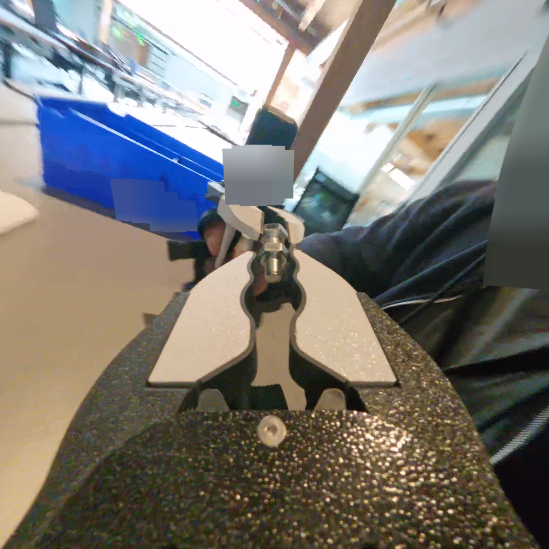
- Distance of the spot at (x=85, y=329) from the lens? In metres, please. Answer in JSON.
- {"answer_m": 0.18}
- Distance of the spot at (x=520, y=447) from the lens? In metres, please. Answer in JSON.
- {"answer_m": 0.19}
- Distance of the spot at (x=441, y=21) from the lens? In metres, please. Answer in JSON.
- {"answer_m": 2.61}
